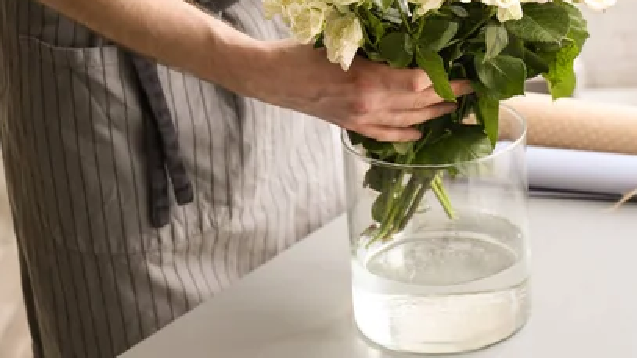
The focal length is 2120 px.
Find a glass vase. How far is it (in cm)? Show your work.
Position in the image: (440, 247)
Opposite edges: (409, 350), (503, 107)
Size in the image = sqrt((503 - 409)**2 + (350 - 107)**2) = 261 px
True size ~ 21.0 cm
Depth = focal length * true size / size in the image = 2120 * 21.0 / 261 = 170.6 cm
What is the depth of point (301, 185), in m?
2.139
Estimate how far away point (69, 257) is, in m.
2.046
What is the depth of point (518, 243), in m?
1.721
